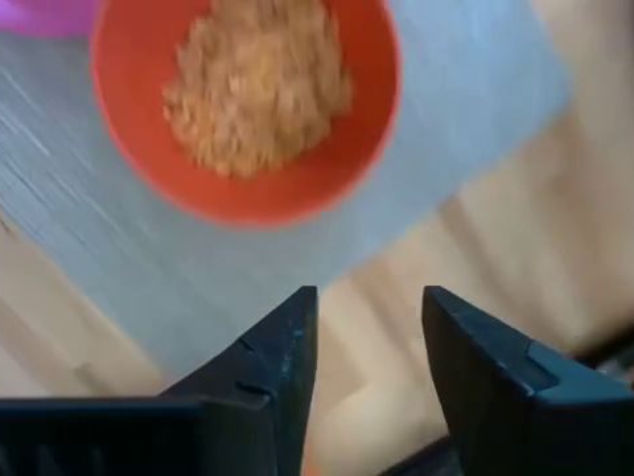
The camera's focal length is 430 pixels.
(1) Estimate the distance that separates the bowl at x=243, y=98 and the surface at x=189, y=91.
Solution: 33mm
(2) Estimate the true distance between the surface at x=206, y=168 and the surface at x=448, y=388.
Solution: 206mm
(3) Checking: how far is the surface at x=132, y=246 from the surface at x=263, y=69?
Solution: 153mm
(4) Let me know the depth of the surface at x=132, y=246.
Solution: 309mm
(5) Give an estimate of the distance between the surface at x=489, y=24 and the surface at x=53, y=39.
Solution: 272mm
